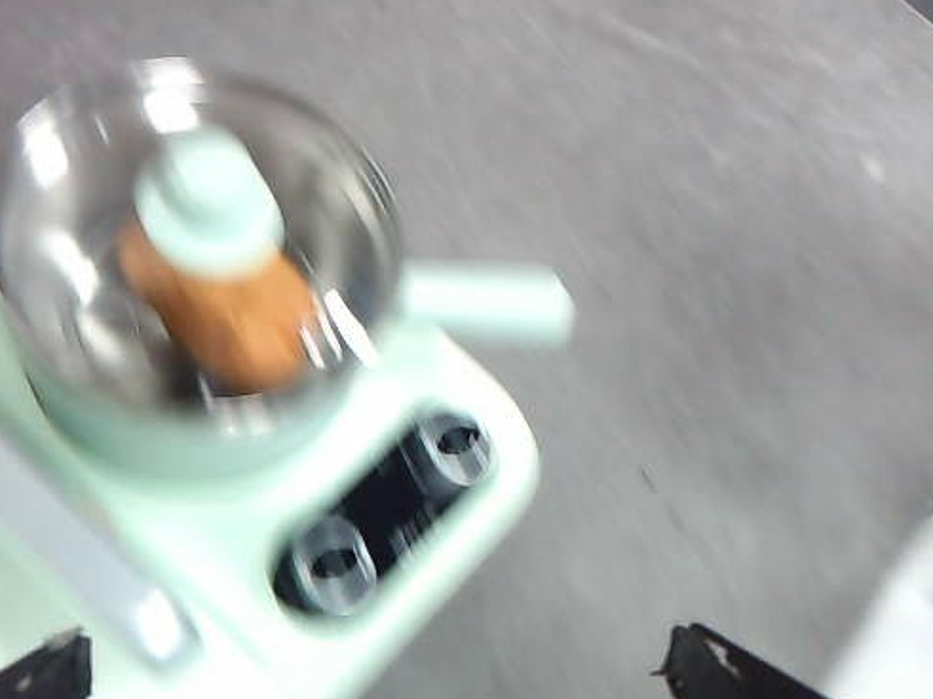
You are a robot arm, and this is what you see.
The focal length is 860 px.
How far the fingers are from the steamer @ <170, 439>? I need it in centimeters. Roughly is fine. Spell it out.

Twenty-one centimetres

